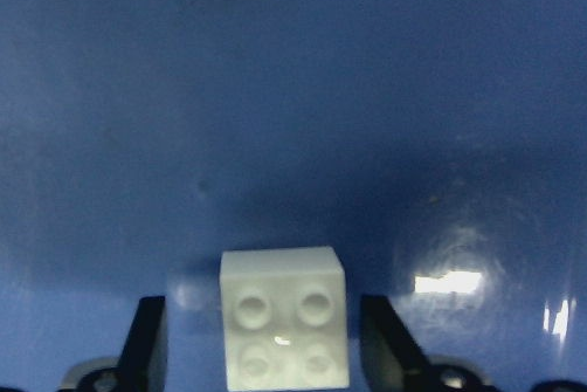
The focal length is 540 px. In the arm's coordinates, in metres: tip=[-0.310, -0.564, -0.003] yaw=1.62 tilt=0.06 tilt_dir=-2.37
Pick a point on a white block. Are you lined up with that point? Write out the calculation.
White block: pixel (282, 334)
Spot straight below the gripper: (268, 319)
Gap right in the image: about 0.003 m
Gap up in the image: about 0.004 m
Image right, in the arm's axes = (cos(yaw), sin(yaw)) = (cos(1.62), sin(1.62)) = (-0.049, 0.999)
Image up, in the arm's axes = (-sin(yaw), cos(yaw)) = (-0.999, -0.049)
Move = gap right * image right + gap up * image up = 0.003 * (-0.049, 0.999) + 0.004 * (-0.999, -0.049) = (-0.004, 0.003) m
New position = tip + move = (-0.310, -0.564) + (-0.004, 0.003) = (-0.314, -0.561) m
Length of the move = sqrt((-0.004)^2 + 0.003^2) = 0.005 m
Lined up (within 0.02 m)? 0.005 < 0.02, so yes
